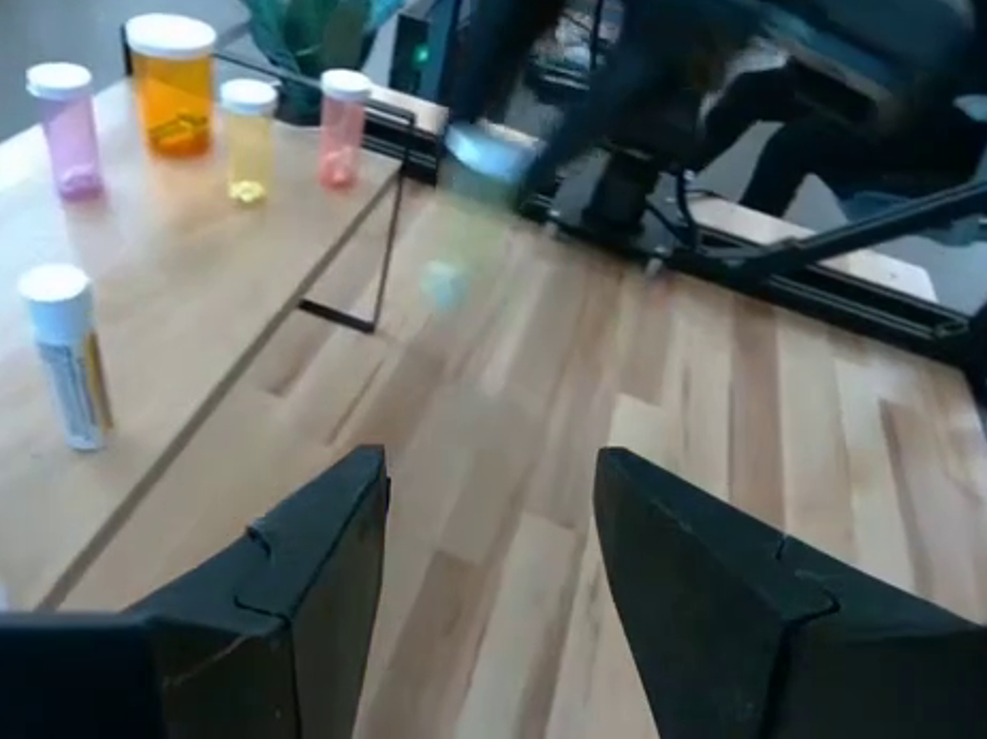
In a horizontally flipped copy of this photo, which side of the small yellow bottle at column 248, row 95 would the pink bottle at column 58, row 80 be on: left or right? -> right
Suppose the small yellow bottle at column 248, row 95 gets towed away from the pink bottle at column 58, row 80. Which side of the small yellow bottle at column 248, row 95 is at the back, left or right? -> left
